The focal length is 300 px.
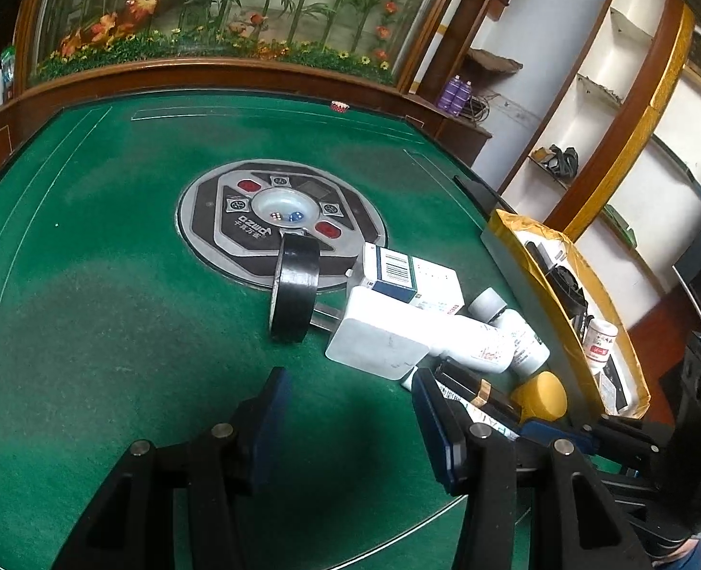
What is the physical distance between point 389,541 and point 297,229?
232mm

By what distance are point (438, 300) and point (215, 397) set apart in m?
0.150

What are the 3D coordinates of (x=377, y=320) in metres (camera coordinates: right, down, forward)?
(0.014, 0.018, 0.148)

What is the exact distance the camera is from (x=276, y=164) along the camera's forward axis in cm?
30.7

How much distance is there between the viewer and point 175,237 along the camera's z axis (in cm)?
19.3

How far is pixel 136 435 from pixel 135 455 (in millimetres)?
71

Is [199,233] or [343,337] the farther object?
[199,233]

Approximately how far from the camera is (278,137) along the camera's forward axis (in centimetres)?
36.2

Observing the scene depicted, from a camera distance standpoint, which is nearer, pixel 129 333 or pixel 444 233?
pixel 129 333

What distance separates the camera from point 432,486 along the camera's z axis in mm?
137

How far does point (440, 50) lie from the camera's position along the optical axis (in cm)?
119.3

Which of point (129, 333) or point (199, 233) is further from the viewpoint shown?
point (199, 233)

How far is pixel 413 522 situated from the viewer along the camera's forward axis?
0.119 metres

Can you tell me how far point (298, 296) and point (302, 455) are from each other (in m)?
0.081

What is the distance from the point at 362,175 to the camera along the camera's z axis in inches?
14.05

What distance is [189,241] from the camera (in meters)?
0.196

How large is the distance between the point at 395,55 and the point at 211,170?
1.378 metres

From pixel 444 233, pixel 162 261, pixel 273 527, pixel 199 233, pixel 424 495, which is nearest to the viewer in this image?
pixel 273 527

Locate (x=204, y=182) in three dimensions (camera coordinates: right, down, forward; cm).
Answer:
(-13.9, -9.9, 24.7)

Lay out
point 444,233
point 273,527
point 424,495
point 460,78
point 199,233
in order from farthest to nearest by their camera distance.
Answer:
1. point 460,78
2. point 444,233
3. point 199,233
4. point 424,495
5. point 273,527

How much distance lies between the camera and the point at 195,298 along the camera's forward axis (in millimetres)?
169

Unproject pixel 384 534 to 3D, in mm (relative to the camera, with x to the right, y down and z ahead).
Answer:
(18, 128, 111)

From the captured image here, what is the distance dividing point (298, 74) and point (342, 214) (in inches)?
42.82
